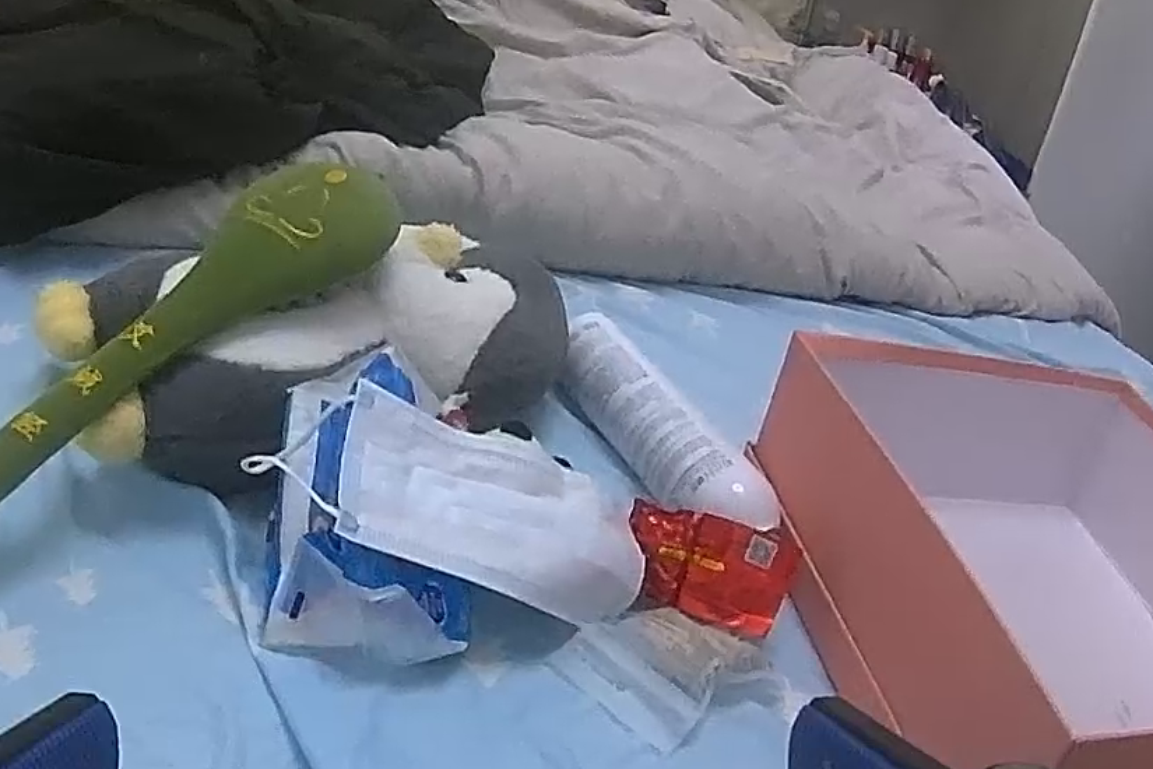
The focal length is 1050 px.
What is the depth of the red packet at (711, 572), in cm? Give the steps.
True span ≈ 7.9 cm
Edge pixels: (646, 559), (790, 588)
Span in pixels = √((790 − 646)² + (588 − 559)²) = 147 px
Depth = focal length × true span / span in pixels = 1050 × 7.9 / 147 = 56.4 cm
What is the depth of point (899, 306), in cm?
94.2
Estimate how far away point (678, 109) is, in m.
1.09
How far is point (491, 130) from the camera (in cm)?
87.0
